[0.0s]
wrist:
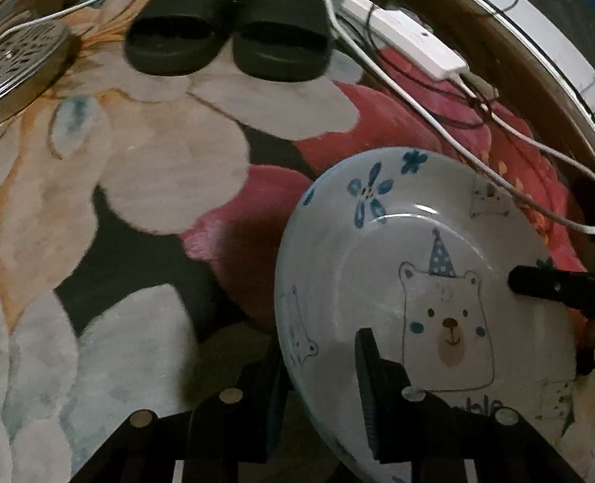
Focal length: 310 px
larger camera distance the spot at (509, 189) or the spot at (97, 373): the spot at (509, 189)
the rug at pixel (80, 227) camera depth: 0.16 m
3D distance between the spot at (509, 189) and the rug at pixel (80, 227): 0.35 m
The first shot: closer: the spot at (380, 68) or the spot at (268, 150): the spot at (268, 150)
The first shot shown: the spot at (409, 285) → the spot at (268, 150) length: 0.14 m
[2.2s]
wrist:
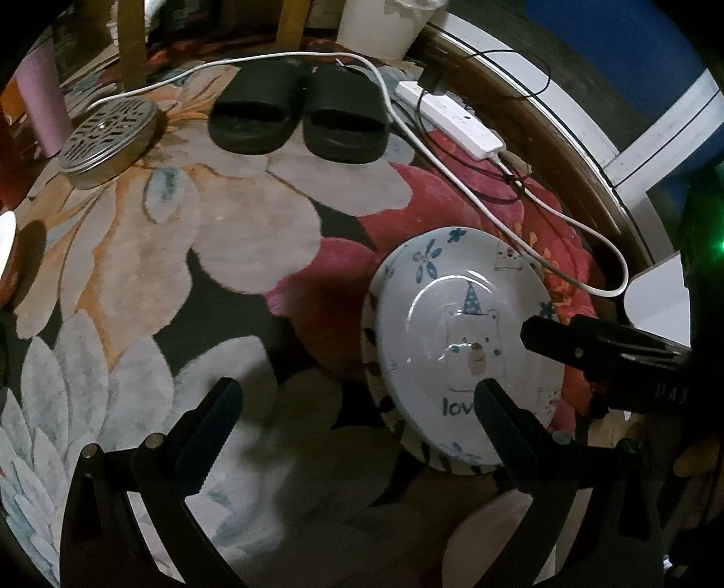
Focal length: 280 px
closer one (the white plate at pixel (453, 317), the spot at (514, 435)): the spot at (514, 435)
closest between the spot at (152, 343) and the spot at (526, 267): the spot at (152, 343)
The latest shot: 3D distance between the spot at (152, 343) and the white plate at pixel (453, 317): 0.23 m
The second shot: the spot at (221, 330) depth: 0.18 m
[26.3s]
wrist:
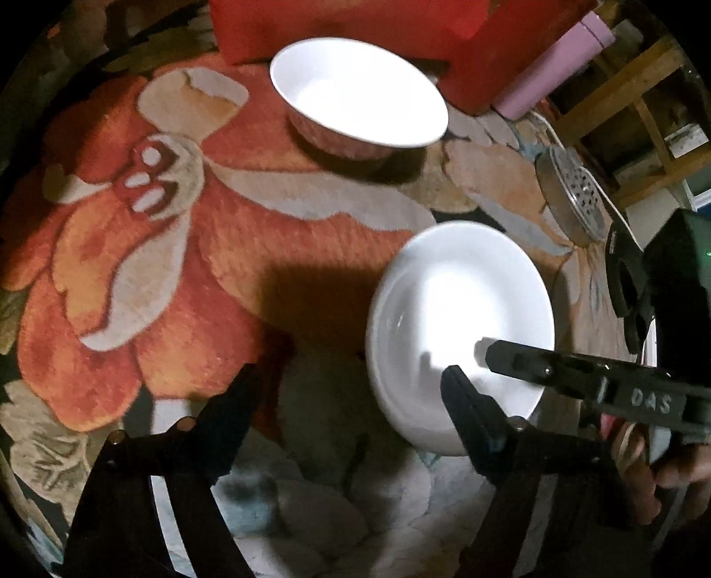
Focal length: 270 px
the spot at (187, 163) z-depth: 0.13 m
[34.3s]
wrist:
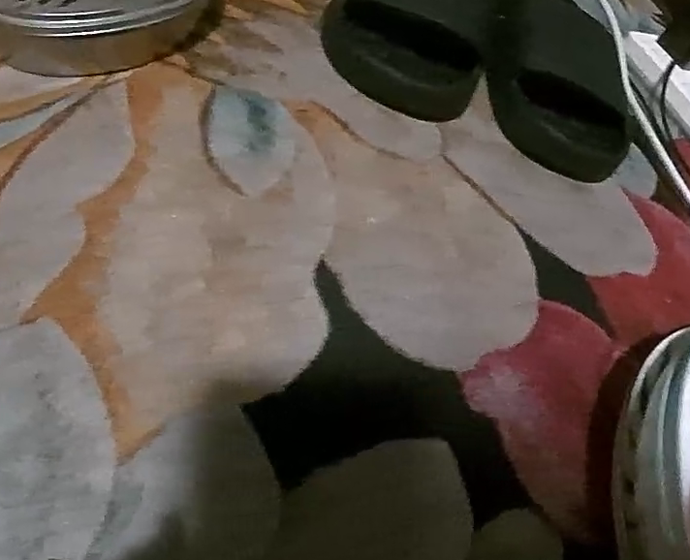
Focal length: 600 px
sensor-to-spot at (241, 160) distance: 0.27 m
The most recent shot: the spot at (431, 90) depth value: 0.31 m
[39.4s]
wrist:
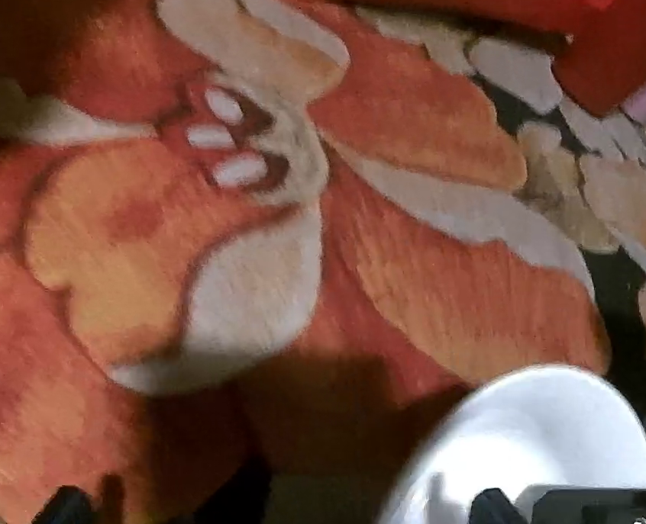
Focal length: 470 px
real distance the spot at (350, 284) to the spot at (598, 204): 0.20 m
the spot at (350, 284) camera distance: 0.18 m
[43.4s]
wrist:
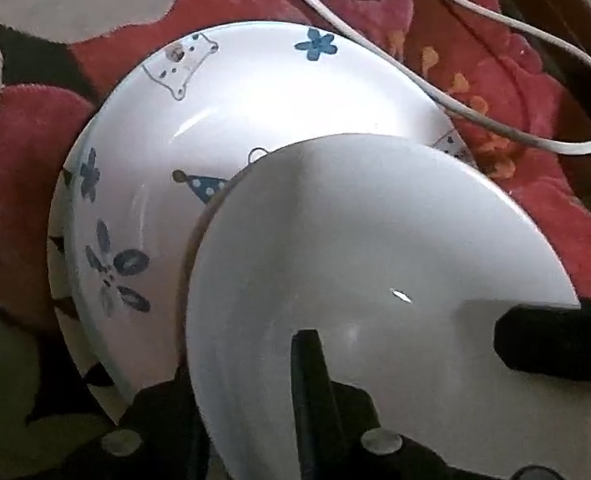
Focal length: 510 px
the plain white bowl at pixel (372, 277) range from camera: 0.15 m
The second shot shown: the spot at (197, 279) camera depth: 0.18 m
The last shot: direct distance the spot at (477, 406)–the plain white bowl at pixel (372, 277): 0.05 m
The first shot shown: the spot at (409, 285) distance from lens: 0.14 m
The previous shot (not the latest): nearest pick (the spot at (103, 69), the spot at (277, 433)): the spot at (277, 433)
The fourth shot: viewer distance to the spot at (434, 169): 0.31 m
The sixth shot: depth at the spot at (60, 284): 0.16 m
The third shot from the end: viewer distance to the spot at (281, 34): 0.33 m
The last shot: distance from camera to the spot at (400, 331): 0.15 m
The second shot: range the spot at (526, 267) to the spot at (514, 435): 0.19 m
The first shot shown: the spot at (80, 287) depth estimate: 0.15 m
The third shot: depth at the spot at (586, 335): 0.23 m
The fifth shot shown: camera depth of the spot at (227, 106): 0.20 m
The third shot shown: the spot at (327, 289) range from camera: 0.15 m
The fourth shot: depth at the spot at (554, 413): 0.25 m
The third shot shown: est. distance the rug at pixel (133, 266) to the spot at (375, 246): 0.14 m
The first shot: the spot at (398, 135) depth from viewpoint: 0.26 m
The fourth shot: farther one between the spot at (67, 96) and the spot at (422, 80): the spot at (422, 80)
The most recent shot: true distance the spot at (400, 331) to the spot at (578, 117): 0.41 m
